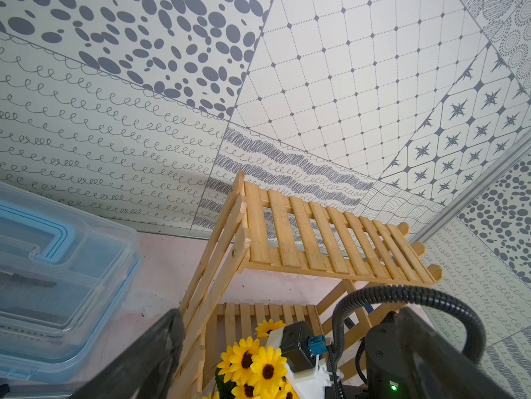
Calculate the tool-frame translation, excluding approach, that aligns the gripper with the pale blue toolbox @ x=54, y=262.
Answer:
26 centimeters to the left, 9 centimeters down
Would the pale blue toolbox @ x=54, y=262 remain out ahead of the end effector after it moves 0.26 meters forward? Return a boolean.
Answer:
false
